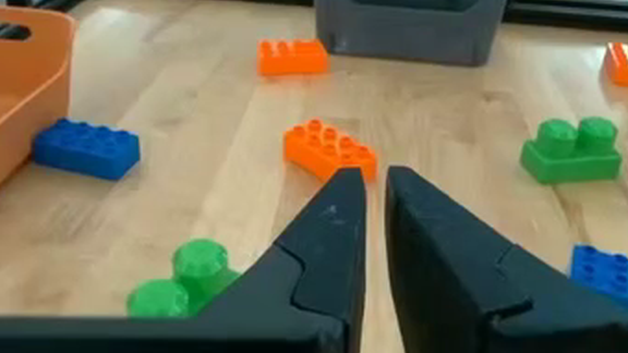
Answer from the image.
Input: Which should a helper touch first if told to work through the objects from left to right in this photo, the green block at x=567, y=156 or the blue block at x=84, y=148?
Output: the blue block
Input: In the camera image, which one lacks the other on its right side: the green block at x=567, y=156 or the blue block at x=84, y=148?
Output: the green block
